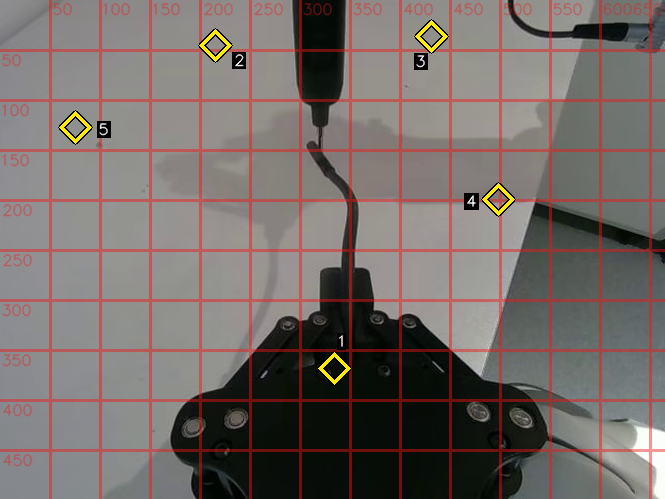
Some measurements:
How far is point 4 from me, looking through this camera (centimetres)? 36.2 cm
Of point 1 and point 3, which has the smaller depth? point 1
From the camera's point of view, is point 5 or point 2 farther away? point 2
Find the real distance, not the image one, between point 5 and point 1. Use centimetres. 40.1 cm
